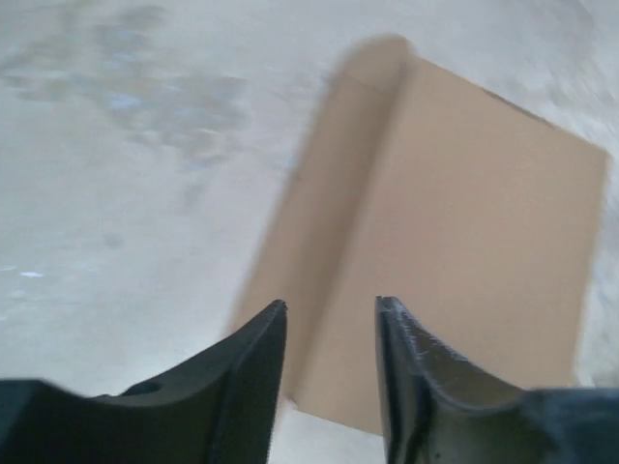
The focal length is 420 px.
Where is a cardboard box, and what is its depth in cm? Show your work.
Location: (438, 213)
Edges: (286, 197), (579, 318)
Size in pixels = sqrt((579 - 286)^2 + (318 - 197)^2) = 317 px
Physical size: about 23.8 cm
Distance = focal length * physical size / size in pixels = 420 * 23.8 / 317 = 31.5 cm
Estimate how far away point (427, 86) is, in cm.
30.8
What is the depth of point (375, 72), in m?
0.373
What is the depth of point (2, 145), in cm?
28.7
